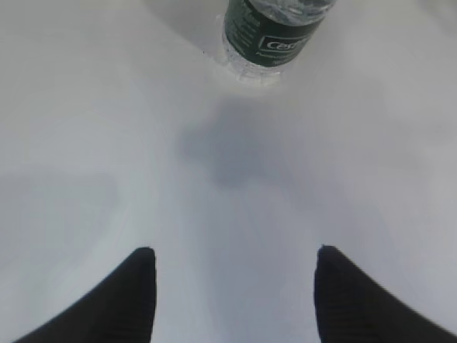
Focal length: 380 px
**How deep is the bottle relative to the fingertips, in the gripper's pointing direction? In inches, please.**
around 4.3 inches

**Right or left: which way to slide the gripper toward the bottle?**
right

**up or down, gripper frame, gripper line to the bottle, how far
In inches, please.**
up by 2.7 inches

